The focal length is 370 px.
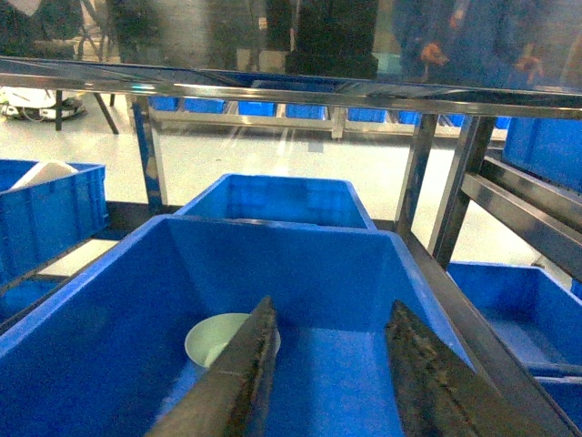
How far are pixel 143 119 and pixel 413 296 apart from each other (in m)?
0.742

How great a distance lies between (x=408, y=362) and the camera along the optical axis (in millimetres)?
81

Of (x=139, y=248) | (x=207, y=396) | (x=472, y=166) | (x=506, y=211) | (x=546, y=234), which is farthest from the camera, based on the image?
(x=472, y=166)

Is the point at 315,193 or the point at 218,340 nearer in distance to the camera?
the point at 218,340

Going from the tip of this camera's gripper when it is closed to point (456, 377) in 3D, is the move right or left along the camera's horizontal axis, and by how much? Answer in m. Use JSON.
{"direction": "right", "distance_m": 0.021}

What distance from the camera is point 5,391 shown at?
25.5 cm

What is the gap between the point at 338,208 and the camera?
3.135ft

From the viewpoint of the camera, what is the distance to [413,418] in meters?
0.081

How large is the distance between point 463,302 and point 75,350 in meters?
0.557

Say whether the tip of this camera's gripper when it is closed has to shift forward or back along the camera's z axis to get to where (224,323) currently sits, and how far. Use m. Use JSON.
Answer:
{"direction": "forward", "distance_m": 0.413}

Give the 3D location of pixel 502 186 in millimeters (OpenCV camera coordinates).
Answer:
(424, -83, 757)

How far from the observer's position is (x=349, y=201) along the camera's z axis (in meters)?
0.813

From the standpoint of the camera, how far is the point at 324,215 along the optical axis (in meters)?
0.960

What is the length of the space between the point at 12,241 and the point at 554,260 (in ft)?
3.007

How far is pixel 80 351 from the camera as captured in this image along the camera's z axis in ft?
1.103

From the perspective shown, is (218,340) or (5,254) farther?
(5,254)

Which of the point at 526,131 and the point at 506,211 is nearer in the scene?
the point at 506,211

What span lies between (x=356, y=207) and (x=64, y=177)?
63.8 cm

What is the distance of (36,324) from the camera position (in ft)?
0.927

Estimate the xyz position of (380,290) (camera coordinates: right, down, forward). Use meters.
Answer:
(0.118, 0.095, 0.528)

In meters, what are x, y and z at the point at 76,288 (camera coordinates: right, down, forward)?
(-0.206, 0.058, 0.333)

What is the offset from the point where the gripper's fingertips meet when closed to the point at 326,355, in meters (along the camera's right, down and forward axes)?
(0.030, 0.164, 0.421)

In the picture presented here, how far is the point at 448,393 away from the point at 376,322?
1.649 ft

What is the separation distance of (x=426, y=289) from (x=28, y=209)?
0.732m

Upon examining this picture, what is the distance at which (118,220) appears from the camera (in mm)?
987

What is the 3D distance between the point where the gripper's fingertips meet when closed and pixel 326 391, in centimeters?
40.8

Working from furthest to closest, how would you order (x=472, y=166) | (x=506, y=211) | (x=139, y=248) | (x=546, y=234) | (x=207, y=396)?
(x=472, y=166), (x=506, y=211), (x=546, y=234), (x=139, y=248), (x=207, y=396)
